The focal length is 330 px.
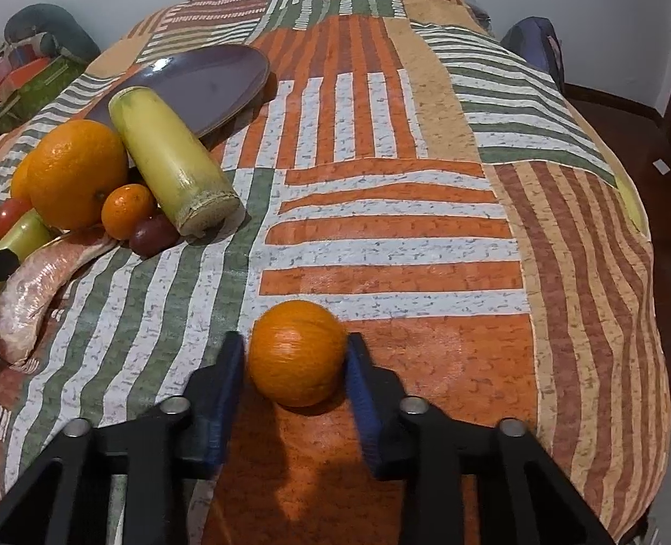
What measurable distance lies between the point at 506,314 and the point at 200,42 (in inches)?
20.65

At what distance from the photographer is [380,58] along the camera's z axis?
24.9cm

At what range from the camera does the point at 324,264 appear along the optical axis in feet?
0.475

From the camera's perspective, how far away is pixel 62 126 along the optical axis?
126 mm

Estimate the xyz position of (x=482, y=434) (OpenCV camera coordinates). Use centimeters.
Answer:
(3.8, 4.0, 7.1)

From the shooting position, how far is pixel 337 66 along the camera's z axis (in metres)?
0.245

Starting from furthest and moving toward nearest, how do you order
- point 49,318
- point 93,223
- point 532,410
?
point 93,223 > point 49,318 > point 532,410

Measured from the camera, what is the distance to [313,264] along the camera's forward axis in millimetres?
146

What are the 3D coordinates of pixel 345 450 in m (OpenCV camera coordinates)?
(0.005, 0.063, 0.106)

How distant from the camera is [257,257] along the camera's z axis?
15.1 cm

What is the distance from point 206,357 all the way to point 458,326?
0.102m

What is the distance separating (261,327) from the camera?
4.24 inches

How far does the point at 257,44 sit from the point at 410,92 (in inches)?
9.08

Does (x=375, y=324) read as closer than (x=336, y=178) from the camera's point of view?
Yes

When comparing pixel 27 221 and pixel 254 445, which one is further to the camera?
pixel 27 221

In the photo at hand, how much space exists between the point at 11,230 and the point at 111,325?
0.116m

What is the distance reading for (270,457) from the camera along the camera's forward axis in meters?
0.104

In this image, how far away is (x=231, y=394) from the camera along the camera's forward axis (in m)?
0.086

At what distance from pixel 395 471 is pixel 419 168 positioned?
0.150 m

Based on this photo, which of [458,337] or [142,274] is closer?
[458,337]

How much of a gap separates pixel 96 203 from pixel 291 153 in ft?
0.392

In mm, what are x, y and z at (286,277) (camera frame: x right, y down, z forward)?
(-21, 2, 145)

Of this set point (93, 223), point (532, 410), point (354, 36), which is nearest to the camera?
point (532, 410)
